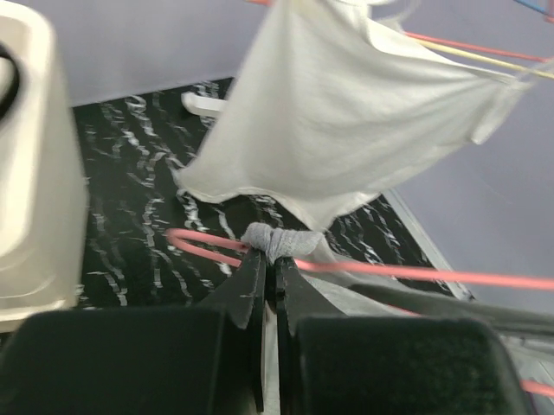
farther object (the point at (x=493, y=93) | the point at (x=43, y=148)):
point at (x=493, y=93)
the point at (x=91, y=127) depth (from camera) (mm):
536
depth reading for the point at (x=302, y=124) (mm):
403
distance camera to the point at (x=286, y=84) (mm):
358
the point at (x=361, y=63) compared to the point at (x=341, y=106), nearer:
point at (x=361, y=63)
